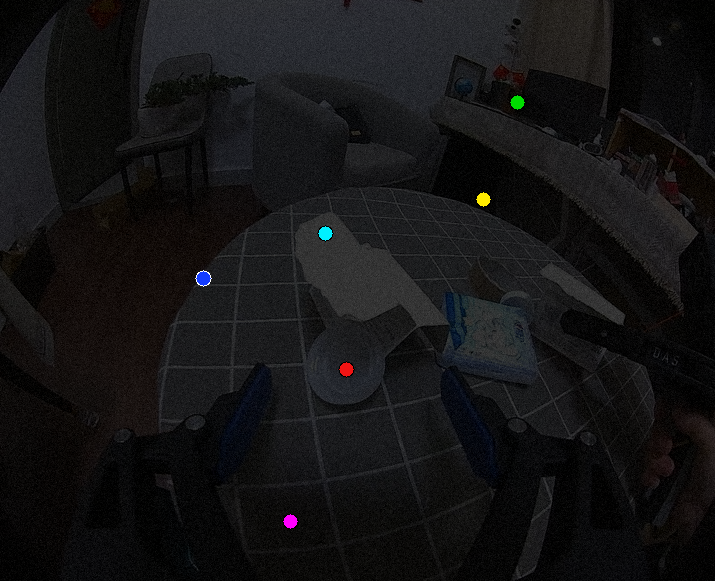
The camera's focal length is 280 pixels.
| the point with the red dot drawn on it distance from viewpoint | 13cm |
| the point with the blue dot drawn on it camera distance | 18cm |
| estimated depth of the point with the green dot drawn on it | 114cm |
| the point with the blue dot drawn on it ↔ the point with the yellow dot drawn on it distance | 178cm |
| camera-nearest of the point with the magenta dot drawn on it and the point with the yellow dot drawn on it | the point with the magenta dot drawn on it |
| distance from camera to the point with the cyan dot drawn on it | 14cm |
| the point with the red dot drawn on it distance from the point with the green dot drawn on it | 187cm |
